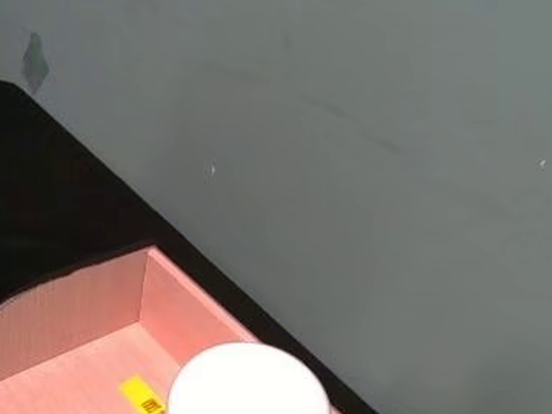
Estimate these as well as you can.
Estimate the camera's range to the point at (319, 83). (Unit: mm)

approx. 425 mm

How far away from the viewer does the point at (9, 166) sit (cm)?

approx. 60.4 cm

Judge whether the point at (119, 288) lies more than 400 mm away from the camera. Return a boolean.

false

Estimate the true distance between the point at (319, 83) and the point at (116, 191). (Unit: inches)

approx. 10.8 in

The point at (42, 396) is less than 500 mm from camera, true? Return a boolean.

true

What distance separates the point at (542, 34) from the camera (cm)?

approx. 32.2 cm

